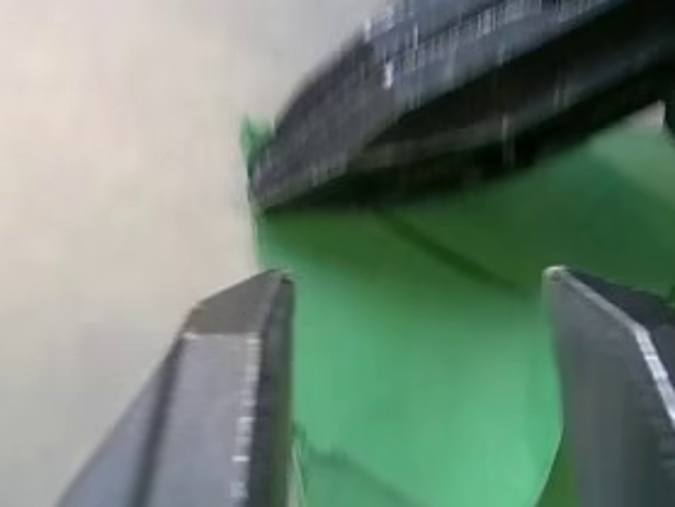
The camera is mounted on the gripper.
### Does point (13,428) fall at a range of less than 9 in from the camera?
Yes.

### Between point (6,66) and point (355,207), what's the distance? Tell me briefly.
Looks like 2.6 in.

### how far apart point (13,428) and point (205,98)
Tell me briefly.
roughly 2.7 in

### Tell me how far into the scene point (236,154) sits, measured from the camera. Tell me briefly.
Estimated at 6.4 in.

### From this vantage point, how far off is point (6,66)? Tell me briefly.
Depth: 6.4 in.

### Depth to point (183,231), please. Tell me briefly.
Maybe 6.0 in.

